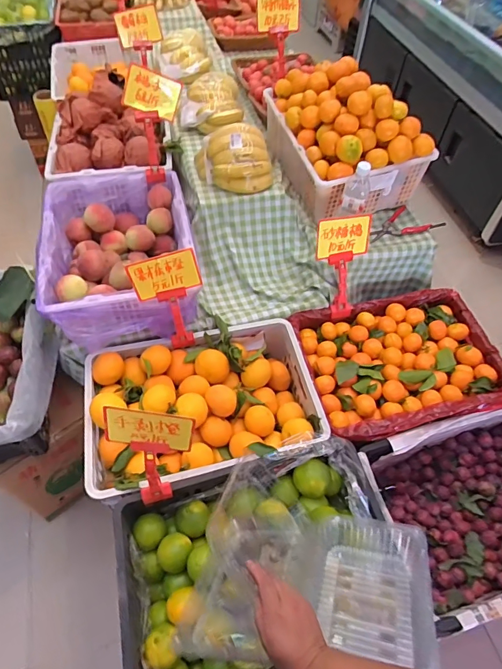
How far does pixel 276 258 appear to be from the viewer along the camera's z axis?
46.69 inches

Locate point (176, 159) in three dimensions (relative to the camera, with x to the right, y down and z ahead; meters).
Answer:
(-0.221, -0.521, 1.275)

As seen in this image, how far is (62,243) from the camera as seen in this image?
3.525 feet

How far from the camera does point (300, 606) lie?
0.516 metres

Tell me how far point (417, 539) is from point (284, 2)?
1231 millimetres

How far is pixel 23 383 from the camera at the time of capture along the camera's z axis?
0.922 meters

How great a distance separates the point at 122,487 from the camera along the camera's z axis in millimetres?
801

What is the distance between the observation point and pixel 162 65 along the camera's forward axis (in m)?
1.394

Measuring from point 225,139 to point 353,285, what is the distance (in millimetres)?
509

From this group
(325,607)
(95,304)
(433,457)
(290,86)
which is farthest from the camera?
(290,86)

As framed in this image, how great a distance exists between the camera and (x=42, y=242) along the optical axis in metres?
0.986

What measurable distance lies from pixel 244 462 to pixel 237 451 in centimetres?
11.5

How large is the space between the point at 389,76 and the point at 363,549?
2.436 m

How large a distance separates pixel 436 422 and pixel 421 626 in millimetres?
452

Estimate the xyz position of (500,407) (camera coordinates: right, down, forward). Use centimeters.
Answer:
(56.2, 16.4, 96.6)

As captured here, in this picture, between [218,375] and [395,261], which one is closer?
[218,375]

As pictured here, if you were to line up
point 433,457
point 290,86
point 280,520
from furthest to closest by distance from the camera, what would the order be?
point 290,86
point 433,457
point 280,520

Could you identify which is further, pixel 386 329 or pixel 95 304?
pixel 386 329

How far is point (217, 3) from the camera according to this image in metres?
1.704

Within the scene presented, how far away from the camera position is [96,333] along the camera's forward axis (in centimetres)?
91.0

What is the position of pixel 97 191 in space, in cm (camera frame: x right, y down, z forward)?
(-41.0, -38.5, 115.0)

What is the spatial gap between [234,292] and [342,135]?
466mm

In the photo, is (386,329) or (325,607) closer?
(325,607)
